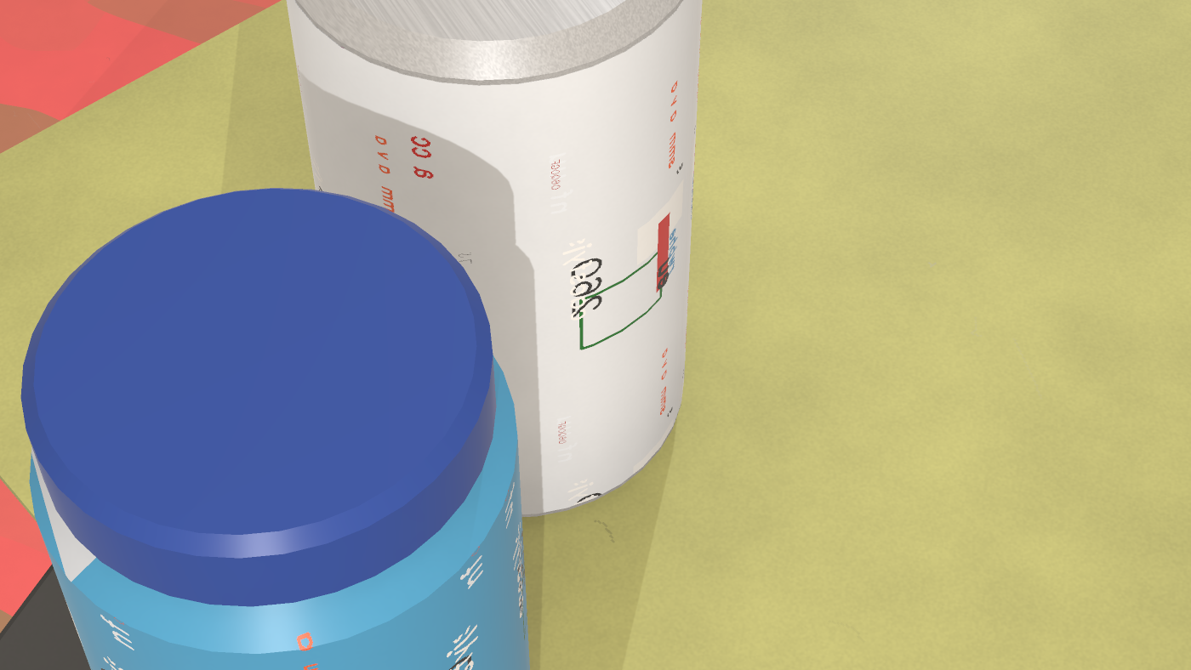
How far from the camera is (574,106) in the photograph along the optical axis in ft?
1.06

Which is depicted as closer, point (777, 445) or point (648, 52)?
point (648, 52)

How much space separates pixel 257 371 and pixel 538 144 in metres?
0.07

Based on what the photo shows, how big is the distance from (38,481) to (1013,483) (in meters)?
0.20

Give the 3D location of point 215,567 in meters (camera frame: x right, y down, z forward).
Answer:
(-0.046, 0.028, 0.260)

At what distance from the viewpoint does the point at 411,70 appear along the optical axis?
316mm

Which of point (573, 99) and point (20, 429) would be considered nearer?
point (573, 99)

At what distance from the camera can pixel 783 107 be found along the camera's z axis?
0.48 m

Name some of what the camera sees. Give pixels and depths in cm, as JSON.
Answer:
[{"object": "jar", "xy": [277, 445], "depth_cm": 26.6}]

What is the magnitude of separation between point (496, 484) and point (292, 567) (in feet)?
0.11

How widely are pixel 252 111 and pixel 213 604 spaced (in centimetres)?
22.3

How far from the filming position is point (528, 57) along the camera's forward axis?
1.032 feet

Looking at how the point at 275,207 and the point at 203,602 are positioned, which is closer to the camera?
the point at 203,602

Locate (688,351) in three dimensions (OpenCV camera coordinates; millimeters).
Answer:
(19, 3, 433)

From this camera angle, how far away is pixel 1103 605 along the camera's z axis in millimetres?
396

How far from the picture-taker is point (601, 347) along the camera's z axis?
371 millimetres

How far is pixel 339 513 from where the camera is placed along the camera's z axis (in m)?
0.26

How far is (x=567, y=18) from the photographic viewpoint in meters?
0.32
